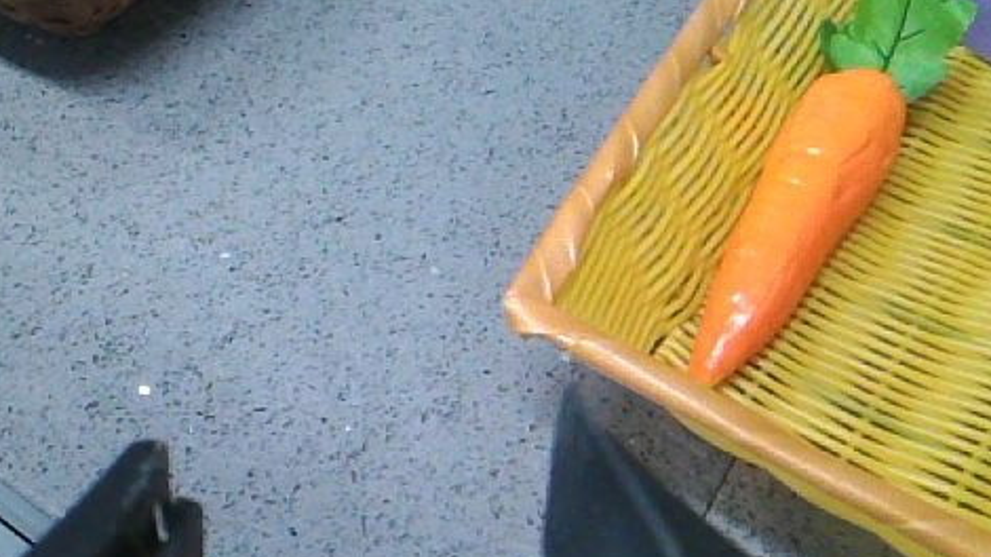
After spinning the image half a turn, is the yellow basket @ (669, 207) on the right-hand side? No
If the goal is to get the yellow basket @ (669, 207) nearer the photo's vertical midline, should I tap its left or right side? Right
